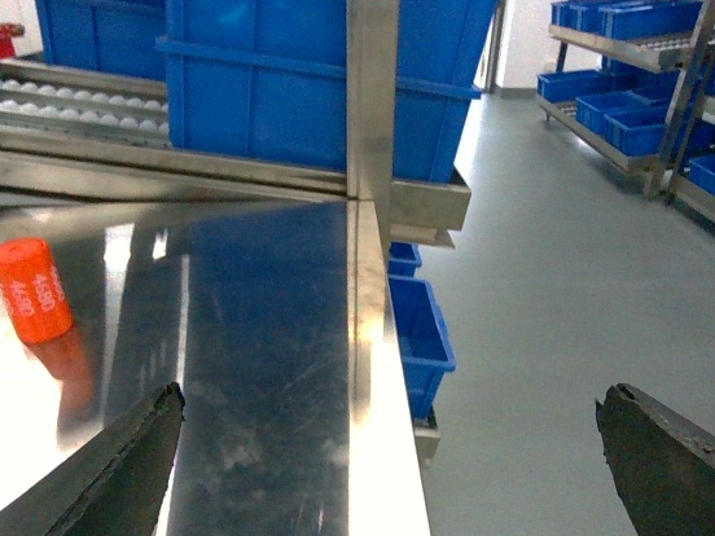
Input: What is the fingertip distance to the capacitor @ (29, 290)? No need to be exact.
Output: ~0.43 m
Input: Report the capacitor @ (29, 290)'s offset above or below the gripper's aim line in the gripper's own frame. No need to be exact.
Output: 0.15 m down
